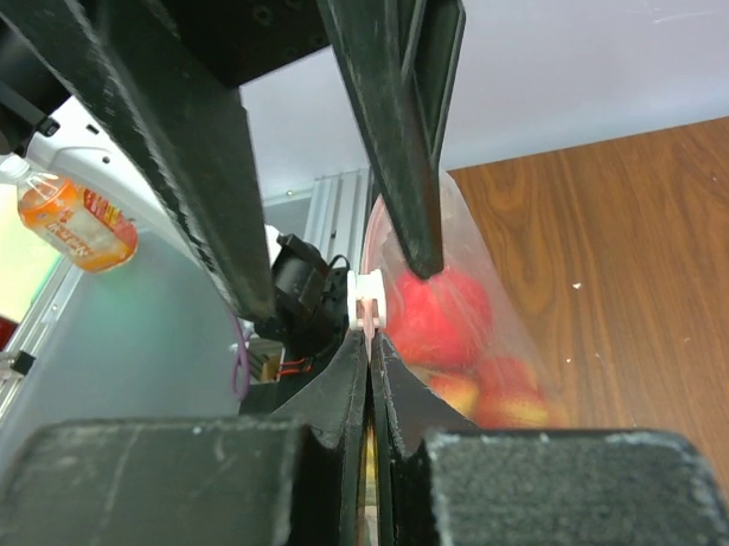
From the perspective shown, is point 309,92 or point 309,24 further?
point 309,92

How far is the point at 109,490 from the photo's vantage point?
0.03 m

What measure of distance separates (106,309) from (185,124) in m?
0.72

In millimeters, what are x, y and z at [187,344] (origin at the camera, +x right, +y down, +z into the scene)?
(-232, 93, 614)

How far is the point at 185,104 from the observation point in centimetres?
10.9

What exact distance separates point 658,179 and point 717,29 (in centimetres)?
17.7

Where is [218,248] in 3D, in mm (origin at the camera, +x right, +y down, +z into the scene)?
(-33, -6, 106)

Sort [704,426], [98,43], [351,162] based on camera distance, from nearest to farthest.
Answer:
[98,43] < [704,426] < [351,162]

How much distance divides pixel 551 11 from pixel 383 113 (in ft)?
1.79

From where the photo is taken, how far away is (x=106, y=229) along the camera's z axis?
0.73 metres

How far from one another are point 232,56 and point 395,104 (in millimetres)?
75

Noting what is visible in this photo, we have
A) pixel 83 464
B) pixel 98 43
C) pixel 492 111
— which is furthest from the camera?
pixel 492 111

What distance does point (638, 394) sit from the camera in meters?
0.40

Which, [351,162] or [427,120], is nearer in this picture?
[427,120]

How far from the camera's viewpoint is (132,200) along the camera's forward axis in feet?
1.20

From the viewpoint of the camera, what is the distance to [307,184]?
2.424ft

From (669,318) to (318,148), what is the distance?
1.640 feet

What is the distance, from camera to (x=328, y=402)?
87mm

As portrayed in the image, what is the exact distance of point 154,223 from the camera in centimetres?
38.5

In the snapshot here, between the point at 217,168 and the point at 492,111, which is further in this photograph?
the point at 492,111

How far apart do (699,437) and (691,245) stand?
0.20 metres

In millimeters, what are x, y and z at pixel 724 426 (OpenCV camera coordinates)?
(289, 123, 360)

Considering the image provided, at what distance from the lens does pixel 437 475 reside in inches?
1.24
